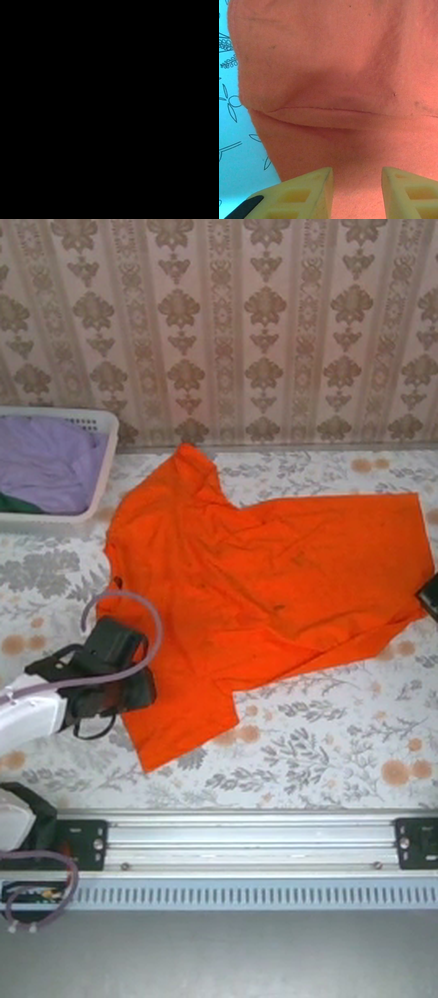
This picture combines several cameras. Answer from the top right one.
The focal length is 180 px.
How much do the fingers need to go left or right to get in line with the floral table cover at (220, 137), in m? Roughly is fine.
left 0.08 m

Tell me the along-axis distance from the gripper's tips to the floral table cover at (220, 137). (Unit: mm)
approx. 10 mm

